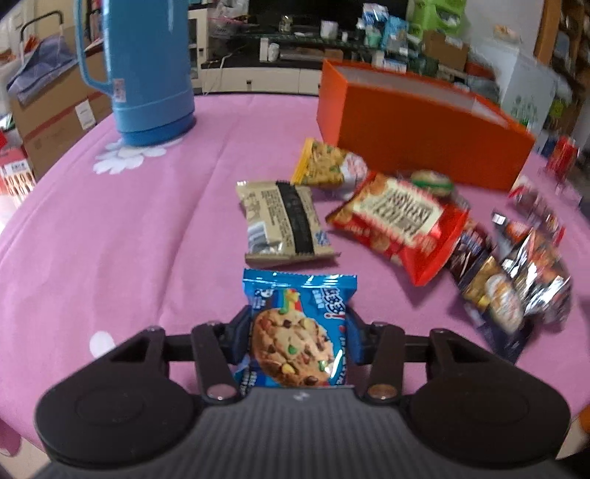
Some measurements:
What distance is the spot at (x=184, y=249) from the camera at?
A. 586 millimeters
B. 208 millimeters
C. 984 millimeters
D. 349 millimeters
B
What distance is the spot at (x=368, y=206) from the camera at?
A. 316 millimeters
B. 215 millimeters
B
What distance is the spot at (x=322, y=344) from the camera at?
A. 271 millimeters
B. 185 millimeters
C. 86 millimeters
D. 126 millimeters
D
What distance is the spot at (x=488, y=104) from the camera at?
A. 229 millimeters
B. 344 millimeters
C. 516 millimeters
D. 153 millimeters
B
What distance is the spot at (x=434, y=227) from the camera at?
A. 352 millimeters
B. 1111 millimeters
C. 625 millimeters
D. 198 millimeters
D
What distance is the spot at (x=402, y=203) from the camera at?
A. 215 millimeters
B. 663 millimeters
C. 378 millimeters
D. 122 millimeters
A
